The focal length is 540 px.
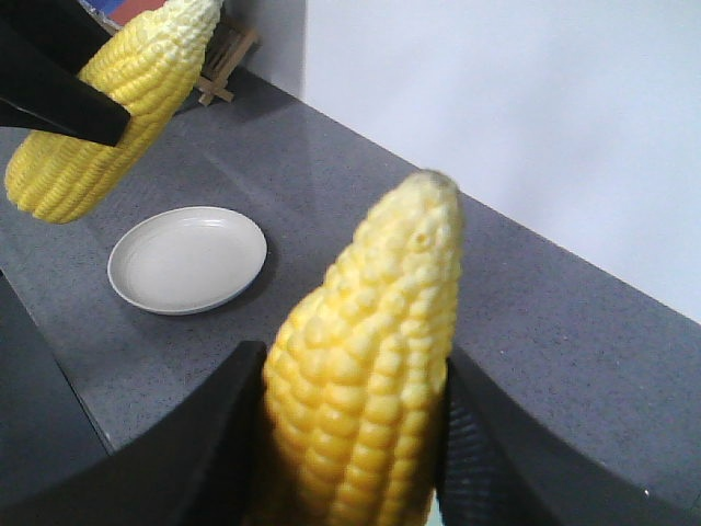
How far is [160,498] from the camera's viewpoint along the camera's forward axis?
0.062 m

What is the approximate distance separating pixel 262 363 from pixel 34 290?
70.4 cm

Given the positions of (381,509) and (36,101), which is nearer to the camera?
(381,509)

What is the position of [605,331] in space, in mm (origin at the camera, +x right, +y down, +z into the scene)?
(308, 106, 661)

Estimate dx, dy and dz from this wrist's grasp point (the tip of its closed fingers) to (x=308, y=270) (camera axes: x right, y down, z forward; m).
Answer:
(-0.058, 0.005, 0.612)

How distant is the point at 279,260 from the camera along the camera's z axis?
0.746 metres

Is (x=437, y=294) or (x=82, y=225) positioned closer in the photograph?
(x=437, y=294)

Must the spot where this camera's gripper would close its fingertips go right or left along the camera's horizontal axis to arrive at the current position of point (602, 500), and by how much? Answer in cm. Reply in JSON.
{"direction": "right", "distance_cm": 2.9}

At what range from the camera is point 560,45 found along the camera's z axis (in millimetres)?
665

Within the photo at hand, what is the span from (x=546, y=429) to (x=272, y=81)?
3.757ft

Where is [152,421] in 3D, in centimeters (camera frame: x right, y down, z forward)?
(-20.5, 18.3, 56.0)

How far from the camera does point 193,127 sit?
1.004 m

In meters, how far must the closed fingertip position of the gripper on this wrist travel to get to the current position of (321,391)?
0.026

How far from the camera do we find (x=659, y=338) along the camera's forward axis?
65.4 cm

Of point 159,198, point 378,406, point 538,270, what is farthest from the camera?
point 159,198

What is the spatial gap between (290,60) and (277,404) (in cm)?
105.1

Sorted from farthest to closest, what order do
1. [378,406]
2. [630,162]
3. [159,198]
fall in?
[159,198], [630,162], [378,406]

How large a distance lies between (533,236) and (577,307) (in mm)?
141

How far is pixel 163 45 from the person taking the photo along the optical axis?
253 millimetres

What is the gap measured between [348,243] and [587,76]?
0.370m

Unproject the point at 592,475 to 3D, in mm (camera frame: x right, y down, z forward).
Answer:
(31, 30, 71)

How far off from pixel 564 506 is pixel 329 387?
0.143 ft

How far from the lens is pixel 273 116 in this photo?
1050 millimetres

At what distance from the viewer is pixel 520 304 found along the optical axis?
2.270ft

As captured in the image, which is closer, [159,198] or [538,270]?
[538,270]

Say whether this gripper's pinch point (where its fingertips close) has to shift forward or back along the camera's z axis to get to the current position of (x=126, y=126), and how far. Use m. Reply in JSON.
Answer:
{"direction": "forward", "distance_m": 0.154}

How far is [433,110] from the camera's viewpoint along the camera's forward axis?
2.799ft
